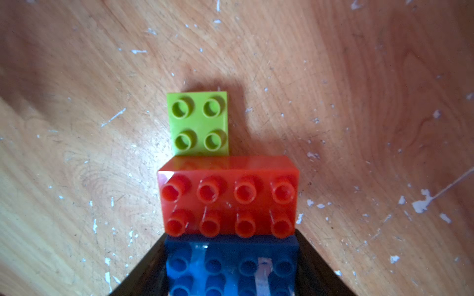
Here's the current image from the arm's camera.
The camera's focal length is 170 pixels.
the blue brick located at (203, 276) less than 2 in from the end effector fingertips Yes.
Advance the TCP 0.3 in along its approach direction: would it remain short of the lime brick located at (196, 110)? Yes.
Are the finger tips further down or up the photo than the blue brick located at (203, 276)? Up.
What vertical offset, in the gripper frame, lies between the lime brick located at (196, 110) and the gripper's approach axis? Up: 2.5 in.
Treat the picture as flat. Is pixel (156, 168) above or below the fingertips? Above.
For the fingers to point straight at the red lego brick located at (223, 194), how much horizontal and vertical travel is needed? Left: 0.2 in, up: 1.4 in.
